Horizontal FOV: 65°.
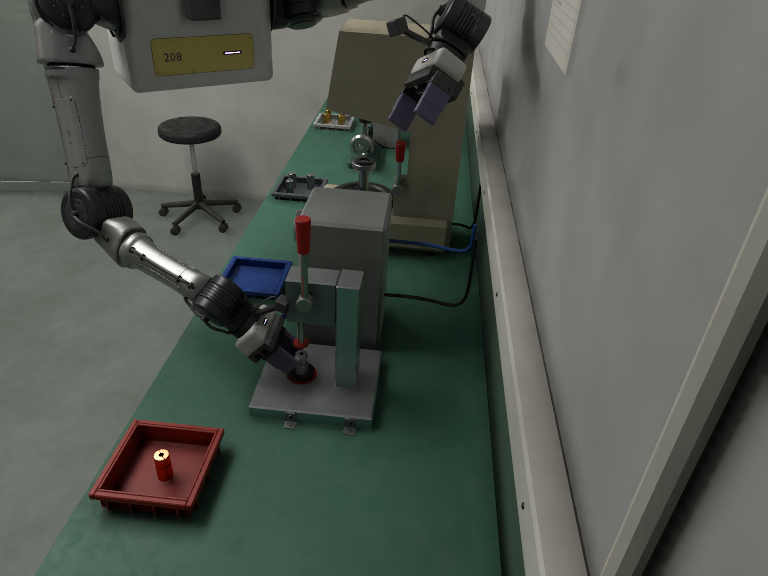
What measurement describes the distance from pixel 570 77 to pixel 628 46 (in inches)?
9.06

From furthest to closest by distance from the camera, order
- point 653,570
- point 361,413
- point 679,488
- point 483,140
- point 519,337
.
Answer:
point 483,140
point 361,413
point 519,337
point 653,570
point 679,488

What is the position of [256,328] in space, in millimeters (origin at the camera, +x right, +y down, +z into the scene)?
(-231, 73, 1090)

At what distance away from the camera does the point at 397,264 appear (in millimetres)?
1608

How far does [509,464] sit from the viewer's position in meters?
0.945

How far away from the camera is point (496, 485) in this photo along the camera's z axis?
1.046m

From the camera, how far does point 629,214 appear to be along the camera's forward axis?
1.710 ft

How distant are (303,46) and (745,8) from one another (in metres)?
3.194

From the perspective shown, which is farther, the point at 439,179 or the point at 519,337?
the point at 439,179

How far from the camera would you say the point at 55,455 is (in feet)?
6.674

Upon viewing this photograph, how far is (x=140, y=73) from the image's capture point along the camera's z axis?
1.183 metres

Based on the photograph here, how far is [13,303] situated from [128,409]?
97.5 cm

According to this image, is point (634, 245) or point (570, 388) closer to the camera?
point (634, 245)

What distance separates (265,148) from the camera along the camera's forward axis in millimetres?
3603

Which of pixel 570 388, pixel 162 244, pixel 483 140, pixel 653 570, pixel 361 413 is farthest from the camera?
pixel 162 244

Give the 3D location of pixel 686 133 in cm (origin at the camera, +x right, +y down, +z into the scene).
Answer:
(21.2, -10.8, 42.2)

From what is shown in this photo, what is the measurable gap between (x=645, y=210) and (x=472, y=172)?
5.639 ft

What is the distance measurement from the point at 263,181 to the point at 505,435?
3015 millimetres

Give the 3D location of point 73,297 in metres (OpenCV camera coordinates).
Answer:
(-1.446, 0.044, 2.803)

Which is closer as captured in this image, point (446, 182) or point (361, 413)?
point (361, 413)

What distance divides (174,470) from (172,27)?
831 millimetres

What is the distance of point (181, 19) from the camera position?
3.854 ft

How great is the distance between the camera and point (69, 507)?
1870 millimetres
